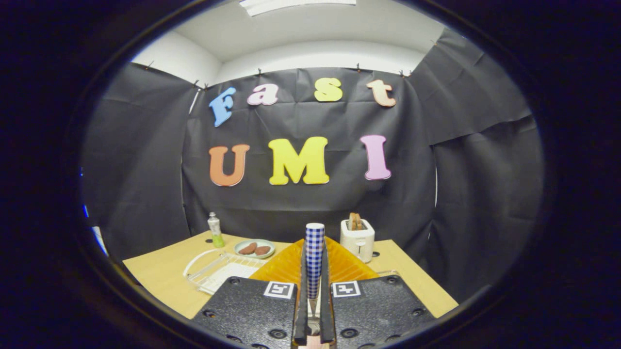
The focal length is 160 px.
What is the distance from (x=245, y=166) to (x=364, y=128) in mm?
776

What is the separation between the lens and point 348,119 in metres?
0.891

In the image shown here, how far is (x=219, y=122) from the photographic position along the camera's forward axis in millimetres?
896

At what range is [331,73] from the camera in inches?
35.81

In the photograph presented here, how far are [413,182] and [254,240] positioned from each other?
3.321 feet

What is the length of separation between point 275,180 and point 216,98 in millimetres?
949

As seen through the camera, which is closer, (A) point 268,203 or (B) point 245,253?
(B) point 245,253

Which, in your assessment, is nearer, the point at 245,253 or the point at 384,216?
the point at 245,253

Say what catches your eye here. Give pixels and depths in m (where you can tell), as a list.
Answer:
- orange plate (341, 266)
- white wire dish rack (216, 272)
- wooden table (160, 276)
- white toaster (357, 240): 0.535 m
- spoon (314, 257)

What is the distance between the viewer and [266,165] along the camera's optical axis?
89.2 centimetres

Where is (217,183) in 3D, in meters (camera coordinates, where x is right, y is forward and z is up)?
(-0.641, 0.883, -0.040)

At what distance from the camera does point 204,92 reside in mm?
903

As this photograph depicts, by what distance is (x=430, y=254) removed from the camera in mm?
717

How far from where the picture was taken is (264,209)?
2.883 ft

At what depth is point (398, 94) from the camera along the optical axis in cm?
87.1

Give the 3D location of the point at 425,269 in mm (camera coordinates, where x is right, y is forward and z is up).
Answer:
(787, 698, -743)

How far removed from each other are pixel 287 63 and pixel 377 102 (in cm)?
84.9

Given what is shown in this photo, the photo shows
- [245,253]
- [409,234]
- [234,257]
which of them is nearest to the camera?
[234,257]
